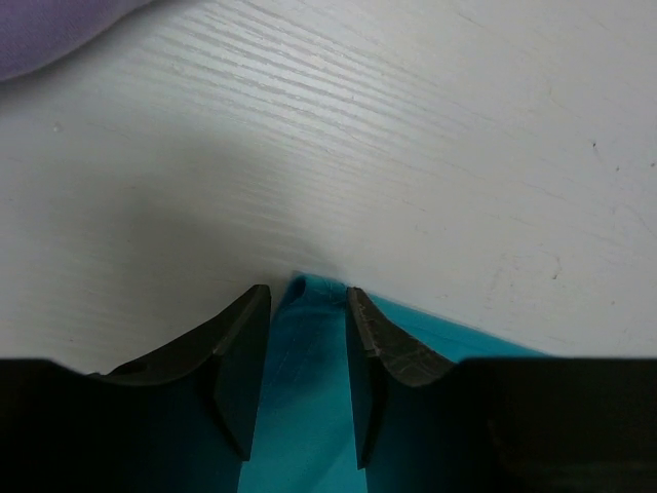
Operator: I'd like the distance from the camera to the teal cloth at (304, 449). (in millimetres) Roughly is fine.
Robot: The teal cloth at (304, 449) sits 179 millimetres from the camera.
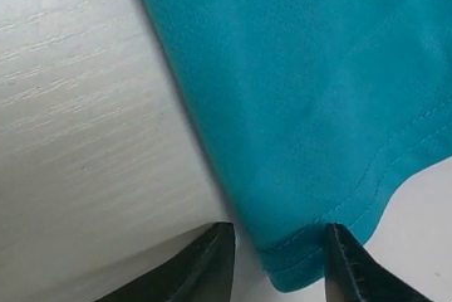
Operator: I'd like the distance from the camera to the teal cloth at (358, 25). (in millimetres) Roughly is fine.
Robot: The teal cloth at (358, 25) sits 155 millimetres from the camera.
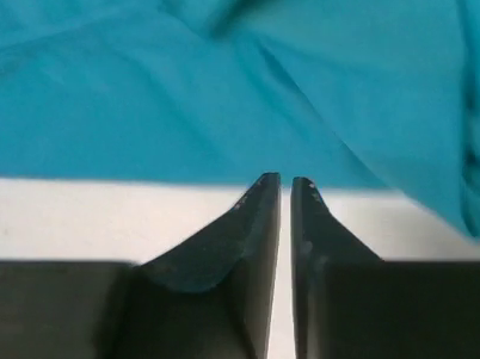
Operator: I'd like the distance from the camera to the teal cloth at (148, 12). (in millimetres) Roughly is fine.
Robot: The teal cloth at (148, 12) sits 281 millimetres from the camera.
